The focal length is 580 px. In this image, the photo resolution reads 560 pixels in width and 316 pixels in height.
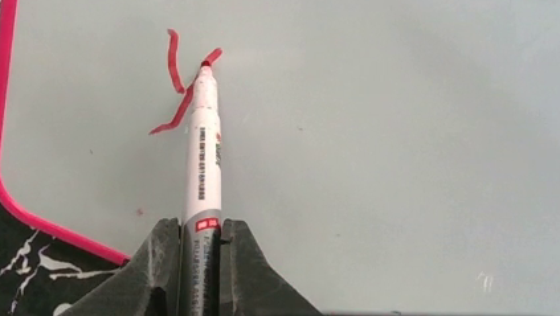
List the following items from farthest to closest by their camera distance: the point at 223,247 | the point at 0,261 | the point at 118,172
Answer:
the point at 0,261, the point at 118,172, the point at 223,247

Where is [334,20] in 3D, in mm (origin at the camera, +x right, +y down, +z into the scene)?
(17, -45, 189)

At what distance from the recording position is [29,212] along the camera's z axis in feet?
0.807

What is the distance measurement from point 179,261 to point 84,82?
0.405 feet

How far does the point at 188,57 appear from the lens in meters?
0.203

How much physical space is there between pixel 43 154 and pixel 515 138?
0.180 meters

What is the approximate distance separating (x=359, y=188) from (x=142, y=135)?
0.085 metres

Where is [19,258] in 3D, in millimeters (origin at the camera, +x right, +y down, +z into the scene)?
(-126, 49, 267)

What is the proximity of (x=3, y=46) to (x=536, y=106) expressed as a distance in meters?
0.192

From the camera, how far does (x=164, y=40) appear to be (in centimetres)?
20.2

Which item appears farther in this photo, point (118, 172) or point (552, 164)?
point (118, 172)

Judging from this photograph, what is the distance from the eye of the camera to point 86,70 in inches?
8.33

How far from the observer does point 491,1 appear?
0.180 meters

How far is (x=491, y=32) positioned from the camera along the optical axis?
18.4 centimetres

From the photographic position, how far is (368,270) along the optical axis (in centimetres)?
23.1

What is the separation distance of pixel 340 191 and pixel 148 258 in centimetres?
11.7

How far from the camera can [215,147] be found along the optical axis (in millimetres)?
165

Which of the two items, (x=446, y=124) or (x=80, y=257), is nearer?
(x=446, y=124)

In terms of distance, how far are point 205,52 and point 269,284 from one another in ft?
0.396

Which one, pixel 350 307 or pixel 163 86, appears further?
pixel 350 307

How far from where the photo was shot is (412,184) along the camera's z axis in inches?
8.33

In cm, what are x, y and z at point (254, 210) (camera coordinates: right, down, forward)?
(-1.0, 2.1, 22.8)

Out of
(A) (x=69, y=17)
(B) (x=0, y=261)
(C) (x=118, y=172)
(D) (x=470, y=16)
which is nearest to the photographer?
(D) (x=470, y=16)
